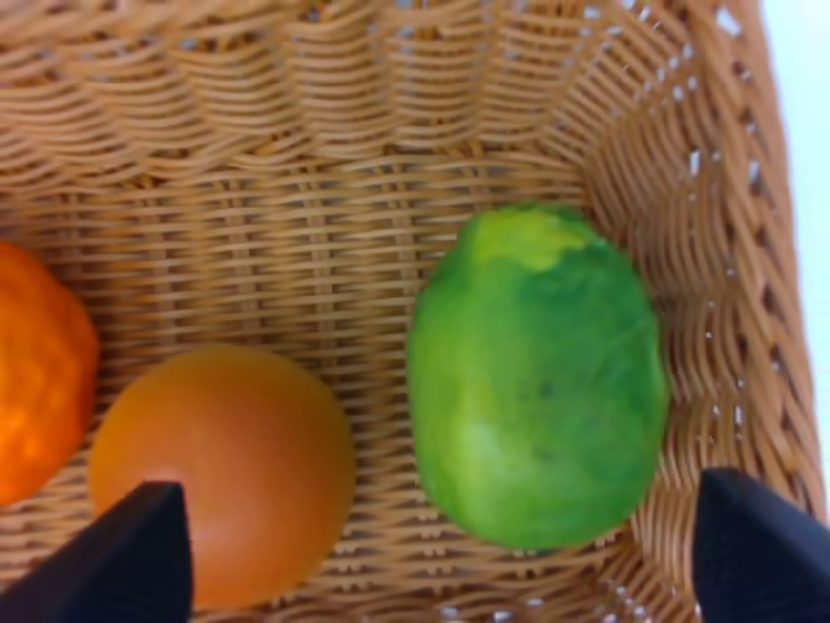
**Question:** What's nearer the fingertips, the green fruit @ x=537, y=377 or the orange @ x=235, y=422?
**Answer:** I'd say the green fruit.

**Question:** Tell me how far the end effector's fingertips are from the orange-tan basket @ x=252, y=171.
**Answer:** Distance is 15.0 centimetres.

